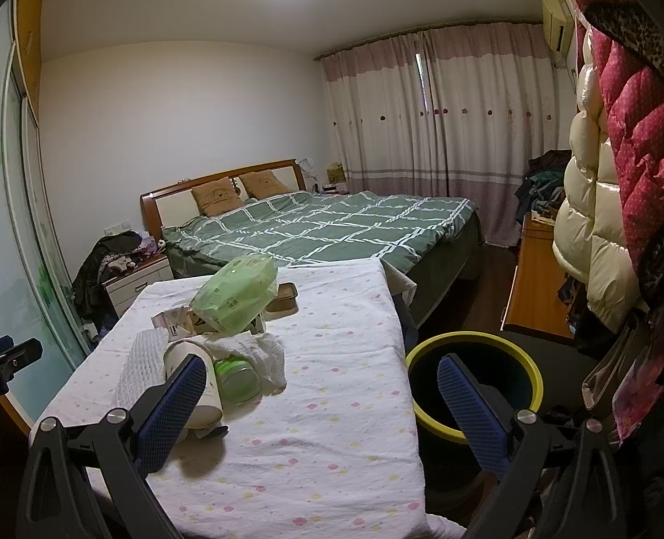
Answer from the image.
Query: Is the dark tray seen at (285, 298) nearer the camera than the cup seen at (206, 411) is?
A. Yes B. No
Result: B.
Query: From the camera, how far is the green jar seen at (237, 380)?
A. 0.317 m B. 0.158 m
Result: A.
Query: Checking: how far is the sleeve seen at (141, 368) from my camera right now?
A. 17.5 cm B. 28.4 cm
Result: B.
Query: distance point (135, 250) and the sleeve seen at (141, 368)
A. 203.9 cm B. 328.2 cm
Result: A.
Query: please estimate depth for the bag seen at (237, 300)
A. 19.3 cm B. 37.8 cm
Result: B.
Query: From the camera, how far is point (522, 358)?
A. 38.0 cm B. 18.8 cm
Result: A.
